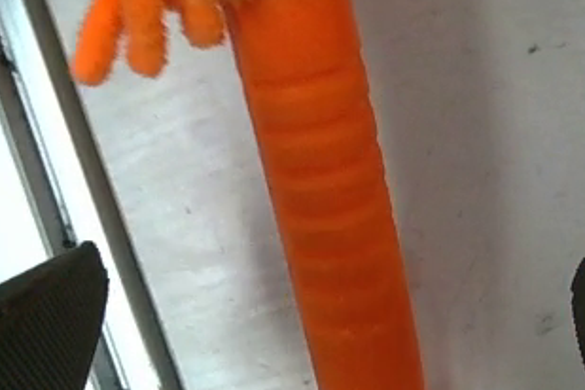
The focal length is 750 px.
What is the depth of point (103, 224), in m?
0.215
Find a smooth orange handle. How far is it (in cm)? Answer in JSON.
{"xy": [296, 38], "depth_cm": 13.1}
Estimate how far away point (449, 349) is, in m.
0.205
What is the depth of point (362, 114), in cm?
14.3
